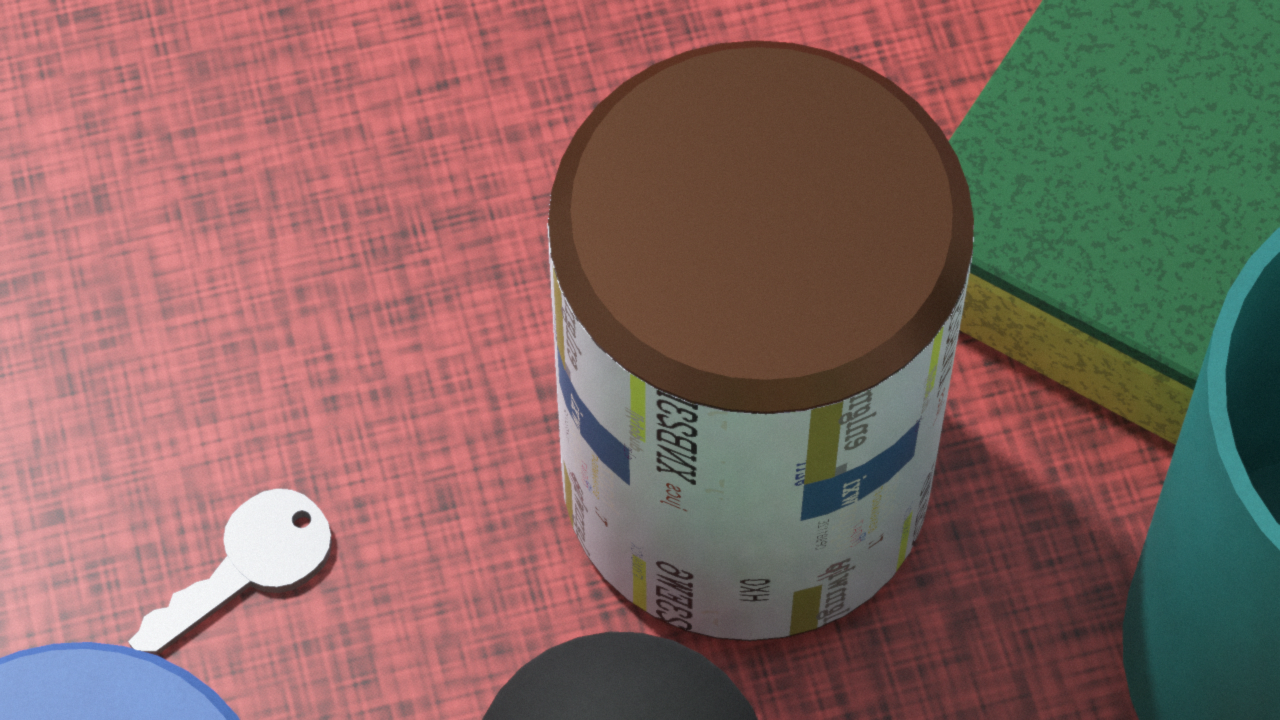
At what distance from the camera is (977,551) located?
66.2cm

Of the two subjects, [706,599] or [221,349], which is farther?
[221,349]

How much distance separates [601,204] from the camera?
1.876 feet

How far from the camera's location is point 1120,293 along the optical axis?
652mm

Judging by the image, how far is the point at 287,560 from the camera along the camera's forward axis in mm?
658

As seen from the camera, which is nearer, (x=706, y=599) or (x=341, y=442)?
(x=706, y=599)

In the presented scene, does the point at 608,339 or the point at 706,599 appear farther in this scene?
the point at 706,599

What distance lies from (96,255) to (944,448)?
18.1 centimetres

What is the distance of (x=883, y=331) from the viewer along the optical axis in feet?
1.838

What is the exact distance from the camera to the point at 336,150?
0.705 metres

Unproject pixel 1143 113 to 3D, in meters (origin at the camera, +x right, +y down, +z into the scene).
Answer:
(0.102, -0.050, 0.671)

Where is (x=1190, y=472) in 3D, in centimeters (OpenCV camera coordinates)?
(9.5, 1.9, 57.0)

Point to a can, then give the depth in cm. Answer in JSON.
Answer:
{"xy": [754, 333], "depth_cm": 56.0}

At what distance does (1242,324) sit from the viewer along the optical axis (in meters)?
0.578

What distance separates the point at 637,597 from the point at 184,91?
0.156 metres

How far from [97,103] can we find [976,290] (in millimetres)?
194

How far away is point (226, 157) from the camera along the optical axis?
0.704m

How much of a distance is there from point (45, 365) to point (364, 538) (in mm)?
78
